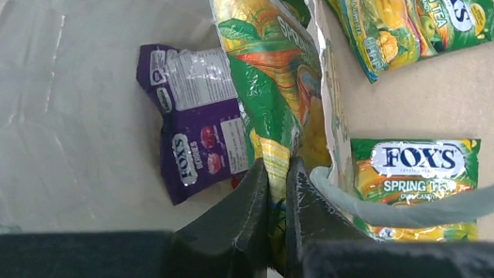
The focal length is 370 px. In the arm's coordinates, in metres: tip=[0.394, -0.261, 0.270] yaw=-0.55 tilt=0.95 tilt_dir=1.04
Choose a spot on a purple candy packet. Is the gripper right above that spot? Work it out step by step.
Purple candy packet: at (188, 85)
Spot straight below the gripper: (298, 154)
Gap right in the image ~ -0.091 m
Gap up in the image ~ 0.060 m
Image right, in the arm's axes = (cos(yaw), sin(yaw)) = (cos(-0.55), sin(-0.55)) = (0.853, -0.523)
Image up, in the arm's axes = (-sin(yaw), cos(yaw)) = (0.523, 0.853)
Move = gap right * image right + gap up * image up = -0.091 * (0.853, -0.523) + 0.060 * (0.523, 0.853) = (-0.046, 0.099) m
Goal = tip + move = (0.394, -0.261) + (-0.046, 0.099) = (0.348, -0.162) m
Length of the move = sqrt((-0.046)**2 + 0.099**2) = 0.109 m
Lined up (within 0.02 m)? 0.109 >= 0.02, so no
